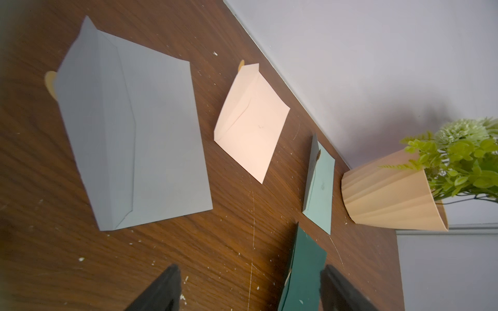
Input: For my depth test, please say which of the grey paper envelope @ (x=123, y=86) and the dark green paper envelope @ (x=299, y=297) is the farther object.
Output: The dark green paper envelope.
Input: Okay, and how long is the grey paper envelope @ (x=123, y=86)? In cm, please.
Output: 22.0 centimeters.
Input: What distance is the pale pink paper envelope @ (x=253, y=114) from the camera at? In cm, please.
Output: 34.3 centimeters.
